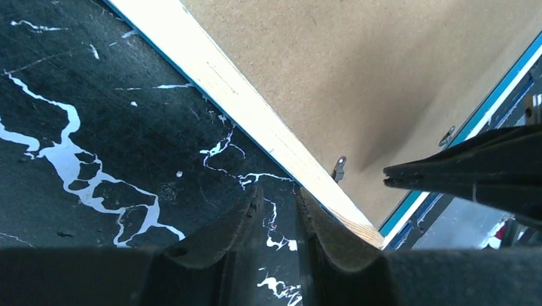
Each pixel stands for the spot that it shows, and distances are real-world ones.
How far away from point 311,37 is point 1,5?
0.10 metres

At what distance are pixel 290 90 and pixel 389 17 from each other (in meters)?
0.07

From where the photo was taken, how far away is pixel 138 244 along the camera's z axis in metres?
0.15

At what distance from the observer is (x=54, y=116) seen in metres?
0.11

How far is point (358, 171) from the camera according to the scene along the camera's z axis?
21.6 centimetres

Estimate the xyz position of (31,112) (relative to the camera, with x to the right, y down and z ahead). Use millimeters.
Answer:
(-75, -13, 104)

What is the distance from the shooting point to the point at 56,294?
0.03 m

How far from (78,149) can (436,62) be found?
0.678ft

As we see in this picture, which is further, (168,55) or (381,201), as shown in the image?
(381,201)

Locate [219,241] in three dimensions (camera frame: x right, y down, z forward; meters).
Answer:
(-0.013, 0.023, 0.084)

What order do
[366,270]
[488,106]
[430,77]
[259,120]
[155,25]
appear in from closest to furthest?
1. [366,270]
2. [155,25]
3. [259,120]
4. [430,77]
5. [488,106]

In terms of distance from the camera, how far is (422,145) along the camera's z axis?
254 millimetres

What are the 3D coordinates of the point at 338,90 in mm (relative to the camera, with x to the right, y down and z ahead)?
(35, -32, 166)

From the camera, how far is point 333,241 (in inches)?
3.26

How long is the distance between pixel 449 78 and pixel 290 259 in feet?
0.57

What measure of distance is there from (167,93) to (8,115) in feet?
0.16

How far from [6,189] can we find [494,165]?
0.668 feet

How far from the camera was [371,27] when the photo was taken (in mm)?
158

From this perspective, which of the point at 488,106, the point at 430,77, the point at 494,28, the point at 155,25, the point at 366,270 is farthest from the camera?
the point at 488,106

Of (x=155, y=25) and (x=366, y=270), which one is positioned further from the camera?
(x=155, y=25)

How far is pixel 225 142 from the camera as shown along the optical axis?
0.15 meters

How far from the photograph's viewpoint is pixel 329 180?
183 mm

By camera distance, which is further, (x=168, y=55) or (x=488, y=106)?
(x=488, y=106)
